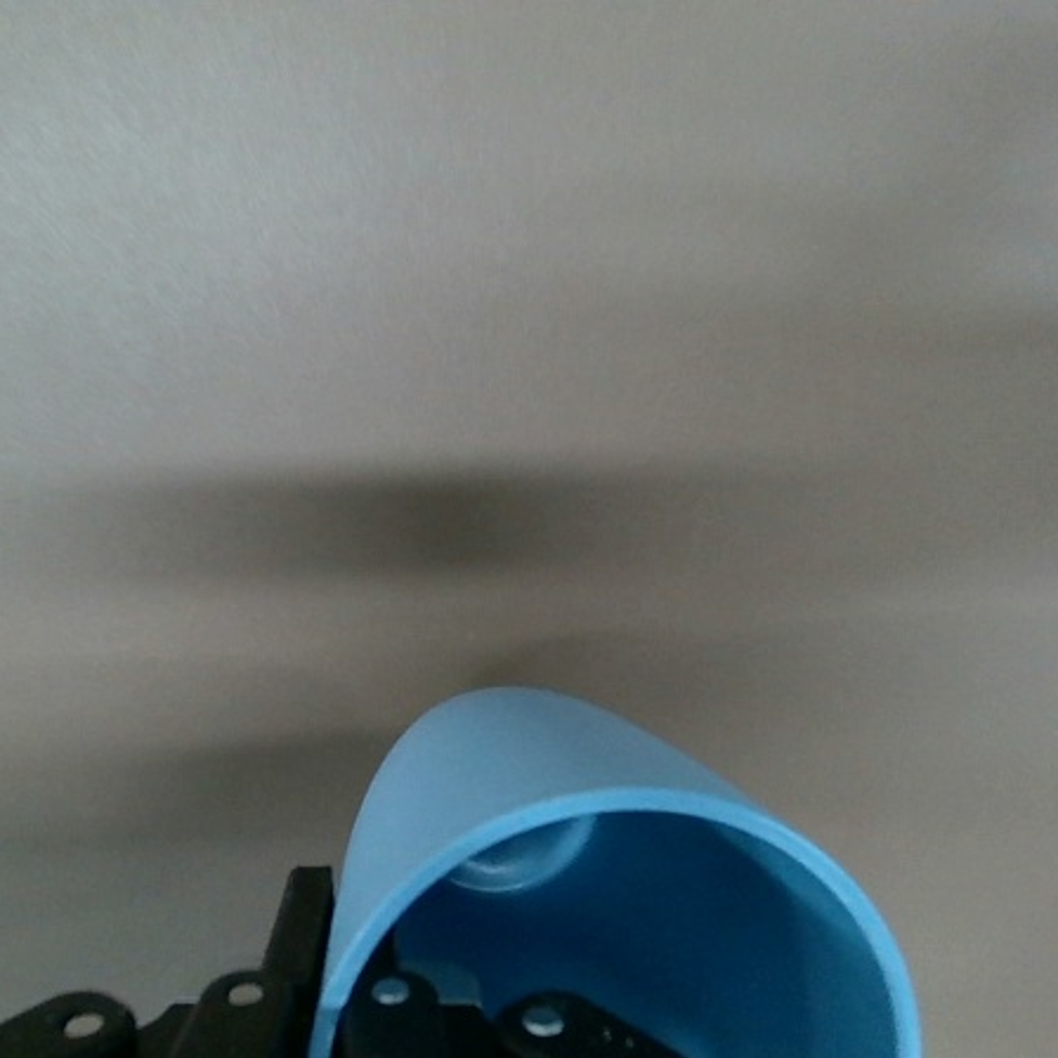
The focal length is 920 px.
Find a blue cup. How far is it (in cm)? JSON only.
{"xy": [539, 848], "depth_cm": 23.6}
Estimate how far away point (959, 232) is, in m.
0.257
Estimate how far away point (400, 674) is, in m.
0.271
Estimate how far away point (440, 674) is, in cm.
27.2
